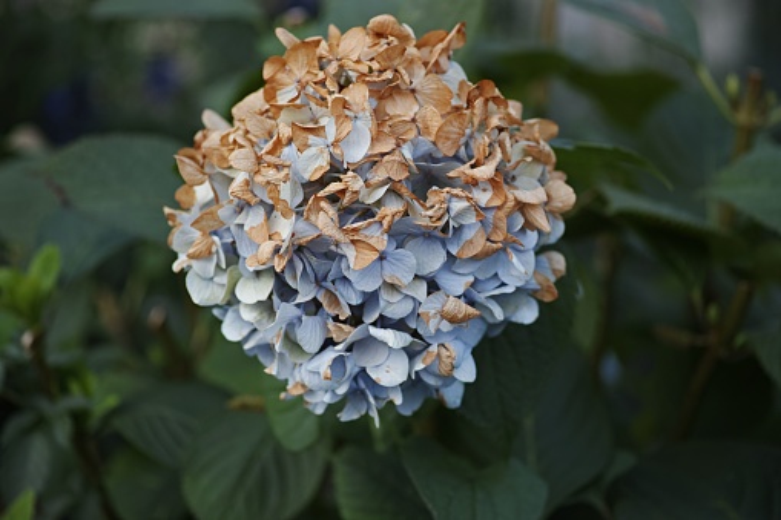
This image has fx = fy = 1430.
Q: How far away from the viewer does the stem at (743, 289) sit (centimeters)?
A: 69.9
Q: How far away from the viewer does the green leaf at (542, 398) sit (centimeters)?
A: 68.0
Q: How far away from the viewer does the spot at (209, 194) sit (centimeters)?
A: 54.7
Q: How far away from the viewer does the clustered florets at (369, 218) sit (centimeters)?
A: 52.6
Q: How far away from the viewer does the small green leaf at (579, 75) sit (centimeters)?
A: 81.2
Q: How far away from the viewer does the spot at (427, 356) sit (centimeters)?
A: 52.5
